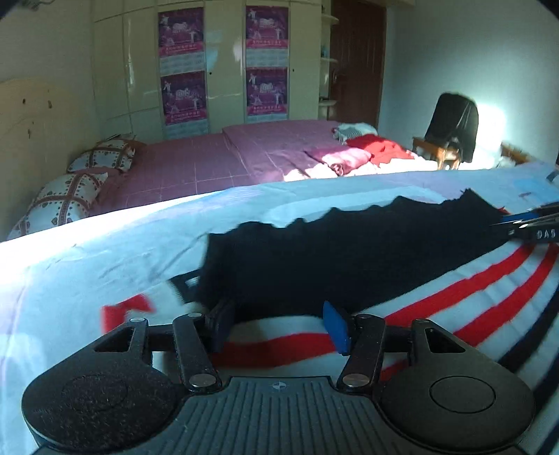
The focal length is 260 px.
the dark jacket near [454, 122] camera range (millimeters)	2048
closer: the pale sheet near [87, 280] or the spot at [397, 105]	pale sheet near [87, 280]
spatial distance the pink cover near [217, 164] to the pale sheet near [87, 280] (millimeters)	1113
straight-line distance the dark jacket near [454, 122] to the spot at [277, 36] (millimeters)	1954
